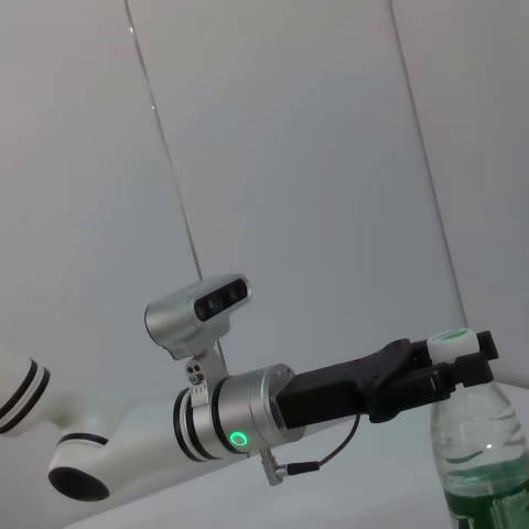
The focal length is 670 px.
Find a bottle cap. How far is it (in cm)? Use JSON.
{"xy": [456, 342], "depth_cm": 42.2}
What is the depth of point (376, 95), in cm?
94.2
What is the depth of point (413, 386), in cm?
42.5
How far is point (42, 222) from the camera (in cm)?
79.2
